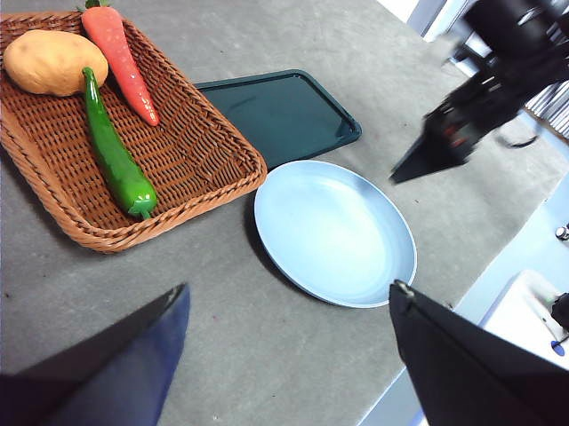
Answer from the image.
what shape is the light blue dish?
It's round, appearing as an oval from this angle.

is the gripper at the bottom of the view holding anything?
no, nothing between the fingers

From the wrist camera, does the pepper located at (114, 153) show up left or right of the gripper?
Left, judging by the image.

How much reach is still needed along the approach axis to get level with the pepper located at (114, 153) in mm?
259 mm ahead.

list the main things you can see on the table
wicker basket, bread-like item, red and green peppers, dark green tray, light blue plate

